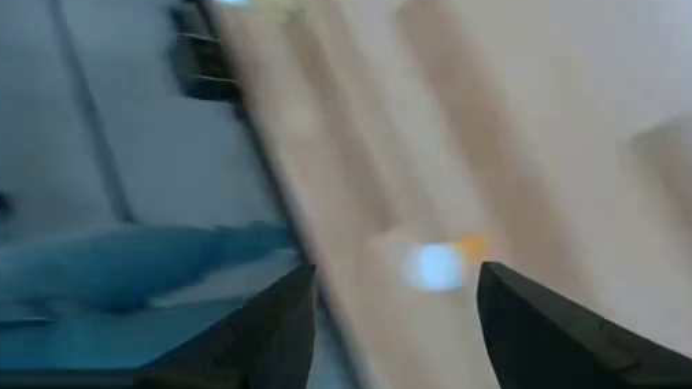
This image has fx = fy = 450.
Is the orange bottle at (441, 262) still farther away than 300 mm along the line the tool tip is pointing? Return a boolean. False
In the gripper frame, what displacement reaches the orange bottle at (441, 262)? Right by 1.5 in / down by 2.5 in / forward by 5.2 in.
